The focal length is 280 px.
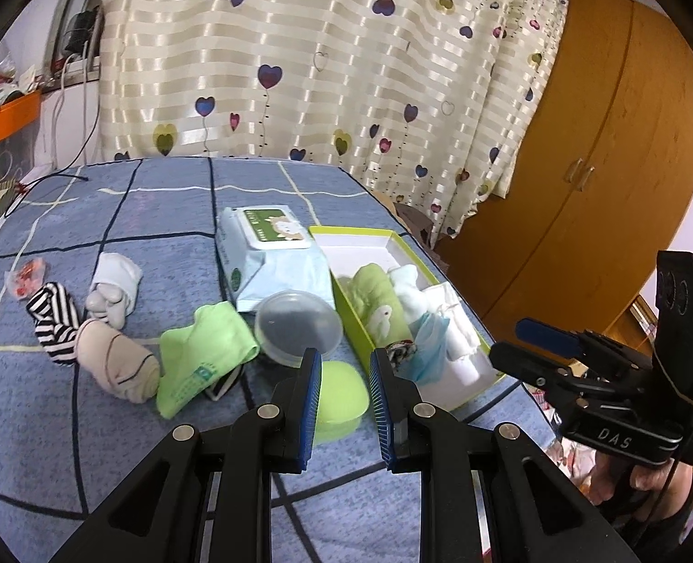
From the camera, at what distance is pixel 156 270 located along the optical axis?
0.896 feet

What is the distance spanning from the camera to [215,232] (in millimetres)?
351

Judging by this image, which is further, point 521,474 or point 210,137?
point 210,137

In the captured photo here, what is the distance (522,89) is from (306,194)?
87.6 cm

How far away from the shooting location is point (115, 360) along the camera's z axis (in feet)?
0.48

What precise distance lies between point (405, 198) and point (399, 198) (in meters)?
0.03

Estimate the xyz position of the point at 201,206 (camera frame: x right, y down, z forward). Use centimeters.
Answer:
(-22.6, -11.9, 39.0)

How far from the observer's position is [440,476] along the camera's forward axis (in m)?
0.05

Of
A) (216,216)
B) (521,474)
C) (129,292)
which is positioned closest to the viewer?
(521,474)

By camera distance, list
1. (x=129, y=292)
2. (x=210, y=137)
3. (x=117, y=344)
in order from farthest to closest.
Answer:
(x=210, y=137) → (x=129, y=292) → (x=117, y=344)

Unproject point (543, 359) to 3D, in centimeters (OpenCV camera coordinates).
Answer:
(11.2, 4.4, 12.7)

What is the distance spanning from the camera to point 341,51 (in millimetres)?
528

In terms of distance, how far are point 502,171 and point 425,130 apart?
0.35 meters

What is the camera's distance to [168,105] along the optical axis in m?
0.43

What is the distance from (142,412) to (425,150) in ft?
3.36

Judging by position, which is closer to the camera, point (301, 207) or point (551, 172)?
point (301, 207)

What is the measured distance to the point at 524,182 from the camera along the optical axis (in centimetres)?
86.2

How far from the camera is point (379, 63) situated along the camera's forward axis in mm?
564

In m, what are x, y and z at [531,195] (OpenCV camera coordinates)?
(0.684, -0.318, 0.846)

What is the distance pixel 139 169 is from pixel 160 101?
6.46 inches

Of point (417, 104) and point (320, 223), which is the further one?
point (417, 104)

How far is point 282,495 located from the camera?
0.16 metres

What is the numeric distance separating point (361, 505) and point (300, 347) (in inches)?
5.46
